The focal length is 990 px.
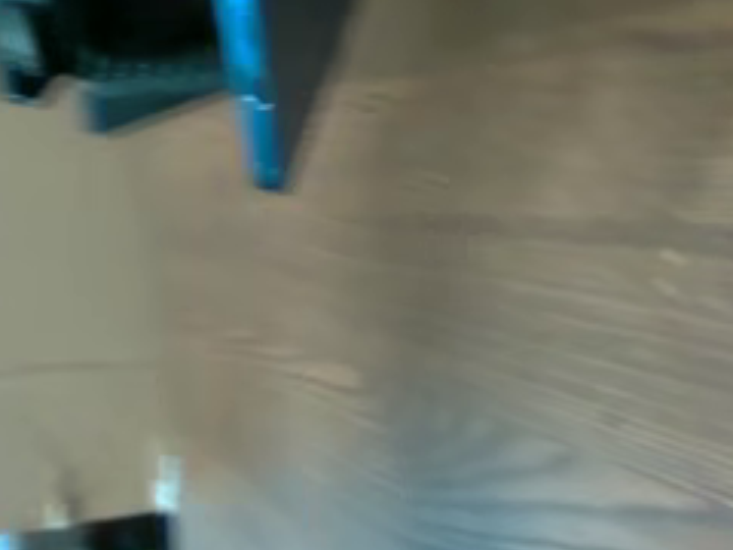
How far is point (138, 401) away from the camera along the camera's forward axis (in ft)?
3.46

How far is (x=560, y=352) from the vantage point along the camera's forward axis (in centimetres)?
39.2

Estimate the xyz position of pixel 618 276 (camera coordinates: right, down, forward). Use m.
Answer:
(0.088, 0.000, 0.359)

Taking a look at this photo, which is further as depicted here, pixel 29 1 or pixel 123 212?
pixel 123 212

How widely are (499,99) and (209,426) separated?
0.47 metres

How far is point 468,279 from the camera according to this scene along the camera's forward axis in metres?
0.44

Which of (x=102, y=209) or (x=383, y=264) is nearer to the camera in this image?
(x=383, y=264)

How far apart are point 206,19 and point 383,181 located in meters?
0.21

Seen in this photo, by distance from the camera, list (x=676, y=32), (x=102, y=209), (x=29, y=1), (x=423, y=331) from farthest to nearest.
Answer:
(x=102, y=209) → (x=423, y=331) → (x=676, y=32) → (x=29, y=1)

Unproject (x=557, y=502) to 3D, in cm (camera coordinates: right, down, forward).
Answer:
(7.3, 8.7, 40.4)

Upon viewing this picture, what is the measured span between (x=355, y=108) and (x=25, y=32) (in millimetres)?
266

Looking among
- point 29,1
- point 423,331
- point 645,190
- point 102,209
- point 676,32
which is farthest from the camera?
point 102,209

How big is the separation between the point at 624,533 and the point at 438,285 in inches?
5.68

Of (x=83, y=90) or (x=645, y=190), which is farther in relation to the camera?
(x=645, y=190)

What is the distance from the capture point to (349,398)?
56.2cm

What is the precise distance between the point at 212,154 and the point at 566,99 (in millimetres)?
425

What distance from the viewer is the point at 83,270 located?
101.6cm

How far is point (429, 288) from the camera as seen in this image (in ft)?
1.56

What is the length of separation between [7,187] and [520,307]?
0.71 meters

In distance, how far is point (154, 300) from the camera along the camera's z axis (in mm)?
930

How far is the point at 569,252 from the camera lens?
38.0 cm

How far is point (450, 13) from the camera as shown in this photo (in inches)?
17.19

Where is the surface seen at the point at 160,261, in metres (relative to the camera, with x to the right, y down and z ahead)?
(-0.191, -0.014, 0.909)
